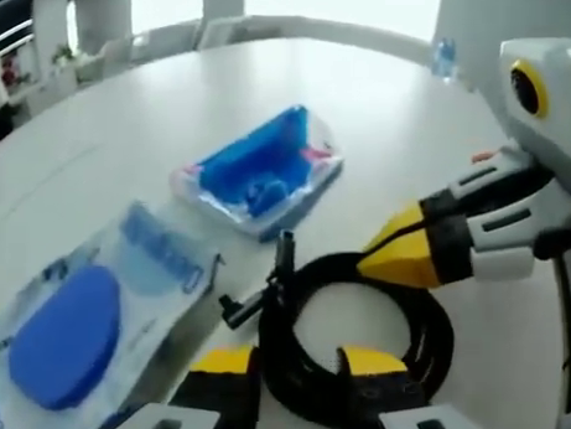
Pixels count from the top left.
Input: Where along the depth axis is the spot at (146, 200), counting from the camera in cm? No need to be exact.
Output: It's roughly 20cm from the lens.
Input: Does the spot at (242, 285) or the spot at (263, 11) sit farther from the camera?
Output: The spot at (263, 11) is further away.
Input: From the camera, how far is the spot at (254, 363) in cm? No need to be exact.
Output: Around 9cm.
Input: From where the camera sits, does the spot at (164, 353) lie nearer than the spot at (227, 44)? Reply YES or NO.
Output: YES
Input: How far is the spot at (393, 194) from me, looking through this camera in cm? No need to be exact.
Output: I'd say 22cm.
